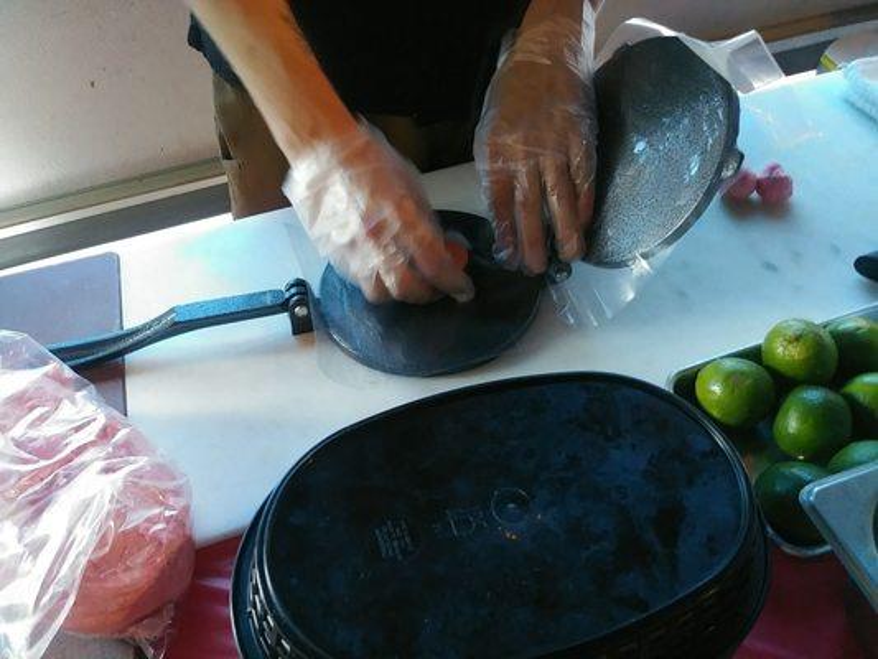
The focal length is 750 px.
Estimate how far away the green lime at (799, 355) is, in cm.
60.0
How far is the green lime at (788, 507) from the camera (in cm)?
53.6
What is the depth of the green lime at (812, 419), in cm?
55.9
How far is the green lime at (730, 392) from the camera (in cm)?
58.5
